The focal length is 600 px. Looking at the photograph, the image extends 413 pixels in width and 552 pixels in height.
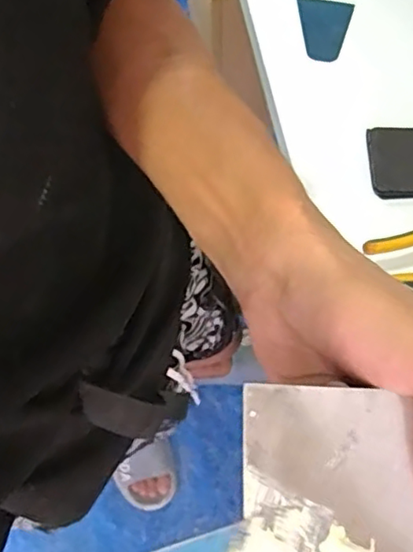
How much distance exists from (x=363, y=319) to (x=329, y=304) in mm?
13

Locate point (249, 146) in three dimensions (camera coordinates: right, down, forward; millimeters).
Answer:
(19, -57, 256)

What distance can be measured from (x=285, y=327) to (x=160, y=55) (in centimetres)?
16.1

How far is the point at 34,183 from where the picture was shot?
27.9 cm

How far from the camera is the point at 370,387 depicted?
0.682ft

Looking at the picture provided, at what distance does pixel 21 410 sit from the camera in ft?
1.088

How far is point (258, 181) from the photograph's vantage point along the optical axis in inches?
9.63

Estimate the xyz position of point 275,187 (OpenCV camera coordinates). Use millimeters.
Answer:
(28, -37, 238)

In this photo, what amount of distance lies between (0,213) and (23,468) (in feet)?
0.492

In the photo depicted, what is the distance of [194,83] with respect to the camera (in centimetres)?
29.0

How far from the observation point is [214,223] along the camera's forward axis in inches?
10.37

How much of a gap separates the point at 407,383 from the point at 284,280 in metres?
0.056

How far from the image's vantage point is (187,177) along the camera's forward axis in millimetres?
277

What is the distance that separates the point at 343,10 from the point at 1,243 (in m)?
0.616

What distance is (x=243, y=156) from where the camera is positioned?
0.835ft

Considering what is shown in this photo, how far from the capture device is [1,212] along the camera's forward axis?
274 millimetres

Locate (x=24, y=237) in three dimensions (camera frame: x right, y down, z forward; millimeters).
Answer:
(-85, -20, 292)

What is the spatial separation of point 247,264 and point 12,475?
0.613 ft
